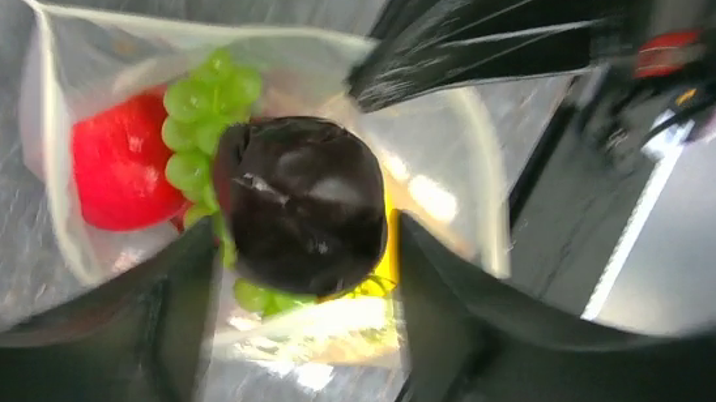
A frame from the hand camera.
Which object lies further away from the lens, the red fruit at (120, 165) or the dark round fruit at (301, 205)?
red fruit

Is the dark round fruit at (301, 205) small enough across to fit a 24 mm opening?
No.

what's the real distance the dark round fruit at (301, 205) to the red fruit at (120, 165)
In millimeters, please. Just the number.
121

